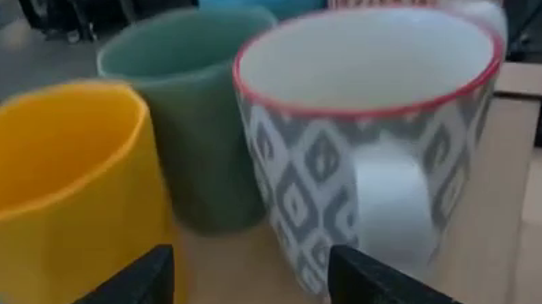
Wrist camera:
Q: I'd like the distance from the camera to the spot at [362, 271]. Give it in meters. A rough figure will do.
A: 0.09 meters.
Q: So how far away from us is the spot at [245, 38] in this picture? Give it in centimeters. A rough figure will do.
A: Maybe 23 centimeters.
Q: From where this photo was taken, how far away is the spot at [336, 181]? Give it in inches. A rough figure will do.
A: 5 inches, roughly.
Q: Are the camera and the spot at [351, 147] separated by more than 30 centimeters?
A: nope
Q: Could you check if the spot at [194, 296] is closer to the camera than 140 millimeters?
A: nope
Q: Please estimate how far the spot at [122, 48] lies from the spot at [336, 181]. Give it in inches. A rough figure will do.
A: They're about 6 inches apart.
